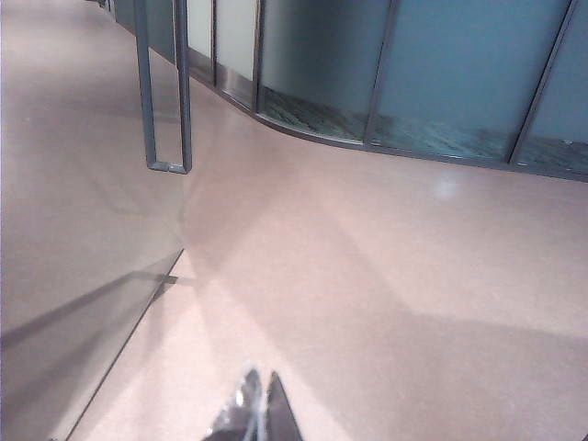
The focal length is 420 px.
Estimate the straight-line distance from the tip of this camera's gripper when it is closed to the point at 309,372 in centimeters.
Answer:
115.5

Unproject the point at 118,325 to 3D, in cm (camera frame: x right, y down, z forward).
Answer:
(-50.1, 28.4, 114.3)

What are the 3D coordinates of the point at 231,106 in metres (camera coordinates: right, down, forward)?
(-0.564, -0.922, 3.331)

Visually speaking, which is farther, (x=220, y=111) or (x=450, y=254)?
(x=220, y=111)

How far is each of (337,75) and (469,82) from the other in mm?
801

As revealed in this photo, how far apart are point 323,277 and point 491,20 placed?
1.830 metres

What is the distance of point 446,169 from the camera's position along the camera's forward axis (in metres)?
2.672

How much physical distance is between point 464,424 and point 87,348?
0.954 metres

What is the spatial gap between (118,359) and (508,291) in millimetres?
1383

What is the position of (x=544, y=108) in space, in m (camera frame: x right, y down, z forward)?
(1.494, -0.695, 2.584)

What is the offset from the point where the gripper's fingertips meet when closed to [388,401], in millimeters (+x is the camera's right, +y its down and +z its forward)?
(240, 444, 1024)

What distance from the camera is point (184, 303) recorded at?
1.383 metres

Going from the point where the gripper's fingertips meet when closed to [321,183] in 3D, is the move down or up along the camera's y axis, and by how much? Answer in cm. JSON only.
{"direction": "up", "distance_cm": 24.9}

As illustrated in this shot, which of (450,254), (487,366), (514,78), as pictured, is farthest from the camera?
(514,78)

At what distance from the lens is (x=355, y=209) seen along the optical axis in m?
2.071

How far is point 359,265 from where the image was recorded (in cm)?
165.9

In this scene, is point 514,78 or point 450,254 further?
point 514,78

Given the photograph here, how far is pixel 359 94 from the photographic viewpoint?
8.738ft

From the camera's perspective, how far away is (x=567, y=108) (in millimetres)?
2573

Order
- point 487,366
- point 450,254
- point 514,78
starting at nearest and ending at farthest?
point 487,366 → point 450,254 → point 514,78

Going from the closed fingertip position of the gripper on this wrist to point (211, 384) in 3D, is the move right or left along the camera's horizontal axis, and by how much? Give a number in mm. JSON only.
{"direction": "left", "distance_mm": 231}

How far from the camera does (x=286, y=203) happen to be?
6.710 feet

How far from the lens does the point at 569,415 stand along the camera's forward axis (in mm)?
1138

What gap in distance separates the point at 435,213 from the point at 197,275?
1.245 metres

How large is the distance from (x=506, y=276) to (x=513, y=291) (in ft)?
0.346

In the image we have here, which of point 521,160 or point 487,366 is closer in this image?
point 487,366

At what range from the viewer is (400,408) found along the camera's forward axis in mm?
1104
